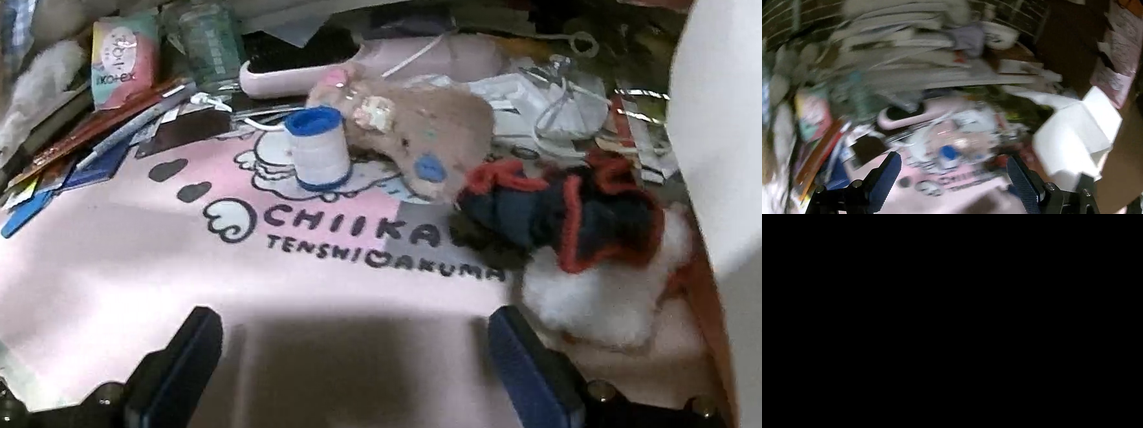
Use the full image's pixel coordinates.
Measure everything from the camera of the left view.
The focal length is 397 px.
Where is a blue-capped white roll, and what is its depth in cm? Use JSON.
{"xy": [317, 149], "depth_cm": 18.7}
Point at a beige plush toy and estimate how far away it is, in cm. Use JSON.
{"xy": [422, 134], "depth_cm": 18.1}
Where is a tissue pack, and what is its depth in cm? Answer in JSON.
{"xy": [125, 63], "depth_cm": 30.9}
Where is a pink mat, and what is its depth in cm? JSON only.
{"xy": [150, 270], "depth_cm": 17.5}
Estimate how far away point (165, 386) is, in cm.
7.5
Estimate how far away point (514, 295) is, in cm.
13.9
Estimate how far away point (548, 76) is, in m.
0.247
